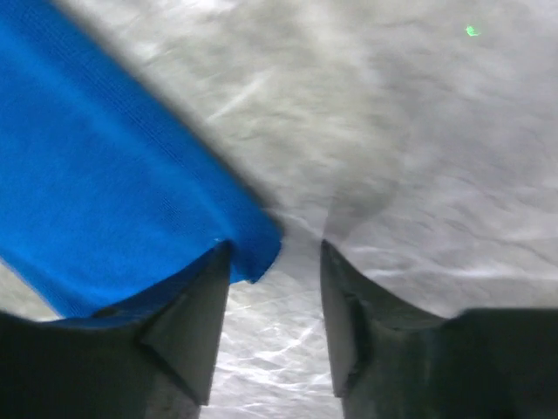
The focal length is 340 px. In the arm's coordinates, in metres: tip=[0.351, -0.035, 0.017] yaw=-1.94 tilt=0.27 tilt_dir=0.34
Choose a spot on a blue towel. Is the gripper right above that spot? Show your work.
Blue towel: at (115, 198)
Going straight down, the gripper lands at: (275, 245)
Error right in the picture ≈ -0.071 m
Error up in the picture ≈ 0.017 m
Picture right, in the arm's axes = (cos(yaw), sin(yaw)) = (cos(-1.94), sin(-1.94)) = (-0.361, -0.933)
Picture up, in the arm's axes = (-sin(yaw), cos(yaw)) = (0.933, -0.361)
Move = error right · picture right + error up · picture up = -0.071 · (-0.361, -0.933) + 0.017 · (0.933, -0.361) = (0.041, 0.060) m
New position = tip + move = (0.351, -0.035) + (0.041, 0.060) = (0.392, 0.025) m
Length of the move = √(0.041² + 0.060²) = 0.073 m
Lined up (within 0.02 m)? 0.073 ≥ 0.02, so no
